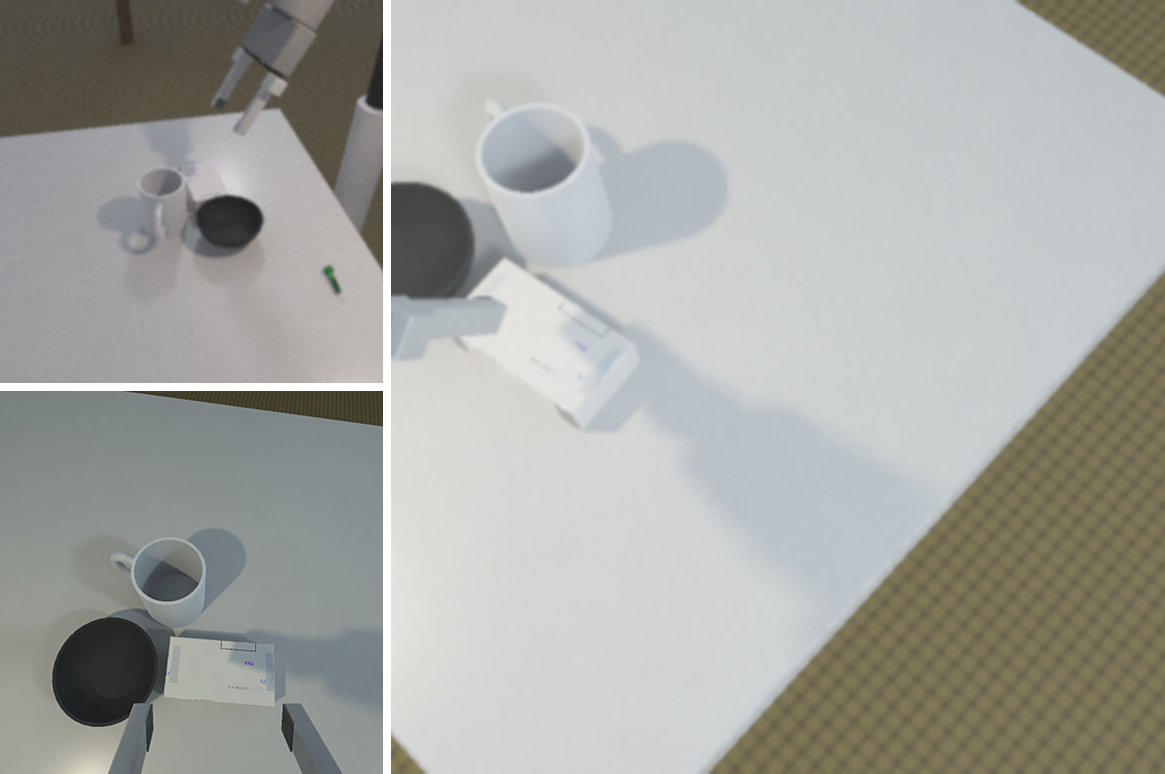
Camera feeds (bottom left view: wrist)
camera distance: the point at (184,526) less than the bowl at (105,671)?
Options: Yes | No
No
Which is the closer of the two, the mug at (166,579) or the box at (220,671)?
Options: the mug | the box
the box
Let me know how far beyond the point at (223,679) the point at (348,549) sits along the viewing direction.
Options: 4.1 cm | 8.4 cm
8.4 cm
Where along the depth axis is the point at (304,551), counting from the camera?
Options: 35.3 cm | 19.5 cm
35.3 cm
Camera distance of the point at (135,698)?
Options: 12.7 cm | 18.8 cm | 27.7 cm | 8.6 cm
27.7 cm
Of the point at (228,678) and the point at (186,444), which one is farther from the camera?
Options: the point at (186,444) | the point at (228,678)
the point at (186,444)
Give me the direct distance from the box at (220,671) to the point at (228,678).
1.0 cm
